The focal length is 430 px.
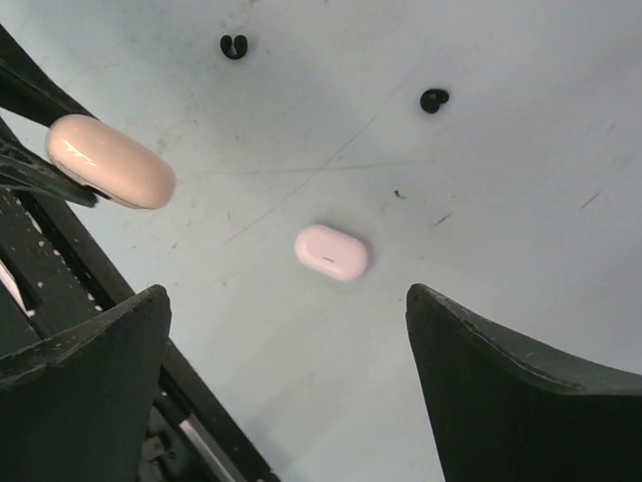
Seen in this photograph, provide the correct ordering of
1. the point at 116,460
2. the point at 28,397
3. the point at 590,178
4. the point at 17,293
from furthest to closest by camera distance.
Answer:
1. the point at 590,178
2. the point at 17,293
3. the point at 116,460
4. the point at 28,397

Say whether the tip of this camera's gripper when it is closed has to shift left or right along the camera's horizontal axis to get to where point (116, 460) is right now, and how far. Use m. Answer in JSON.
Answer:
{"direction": "left", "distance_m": 0.037}

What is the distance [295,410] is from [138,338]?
31.0 centimetres

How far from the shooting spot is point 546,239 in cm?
41.8

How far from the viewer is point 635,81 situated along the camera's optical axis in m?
0.433

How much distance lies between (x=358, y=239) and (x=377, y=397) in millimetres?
146

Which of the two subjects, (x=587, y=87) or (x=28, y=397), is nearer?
(x=28, y=397)

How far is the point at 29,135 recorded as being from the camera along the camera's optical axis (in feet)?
1.305

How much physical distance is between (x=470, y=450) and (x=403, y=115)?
0.363 m

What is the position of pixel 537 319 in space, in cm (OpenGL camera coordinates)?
(19.8, -7.3, -41.2)

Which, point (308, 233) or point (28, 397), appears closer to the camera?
point (28, 397)

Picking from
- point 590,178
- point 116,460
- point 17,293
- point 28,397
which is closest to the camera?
point 28,397

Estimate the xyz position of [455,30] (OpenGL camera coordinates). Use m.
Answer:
(0.130, 0.204, -0.427)

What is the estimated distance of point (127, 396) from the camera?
0.106 m

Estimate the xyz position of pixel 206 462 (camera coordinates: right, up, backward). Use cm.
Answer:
(-10.5, -20.2, -38.5)

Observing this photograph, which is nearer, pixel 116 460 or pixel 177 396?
pixel 116 460

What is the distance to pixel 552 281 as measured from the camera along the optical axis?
1.362 feet

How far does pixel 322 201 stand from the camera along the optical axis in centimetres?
40.9

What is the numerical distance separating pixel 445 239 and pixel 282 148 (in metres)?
0.176

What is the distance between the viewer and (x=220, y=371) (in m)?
0.393

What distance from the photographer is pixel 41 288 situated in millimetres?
386

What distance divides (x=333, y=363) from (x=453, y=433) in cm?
29.9

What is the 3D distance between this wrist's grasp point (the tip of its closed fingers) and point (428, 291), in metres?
0.047

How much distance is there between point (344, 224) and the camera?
0.408 metres

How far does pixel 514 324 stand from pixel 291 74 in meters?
0.315

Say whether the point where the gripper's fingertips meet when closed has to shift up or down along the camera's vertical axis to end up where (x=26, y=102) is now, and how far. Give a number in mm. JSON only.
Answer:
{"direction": "up", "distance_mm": 78}

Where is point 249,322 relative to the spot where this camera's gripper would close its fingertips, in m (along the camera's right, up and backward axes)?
(-0.055, -0.058, -0.249)
